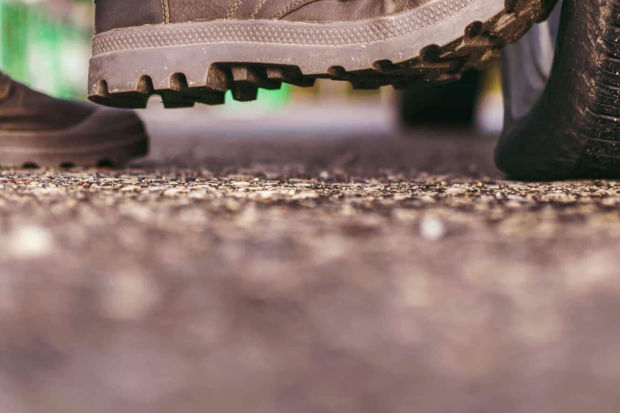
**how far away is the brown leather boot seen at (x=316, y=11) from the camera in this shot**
~0.787 m

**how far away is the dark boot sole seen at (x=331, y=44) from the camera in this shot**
~0.778 m

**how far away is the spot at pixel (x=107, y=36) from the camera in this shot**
~0.828 m

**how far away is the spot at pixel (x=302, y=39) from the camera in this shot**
~0.784 m

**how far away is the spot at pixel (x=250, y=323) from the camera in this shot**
~0.496 m

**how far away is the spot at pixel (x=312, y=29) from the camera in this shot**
~0.783 m

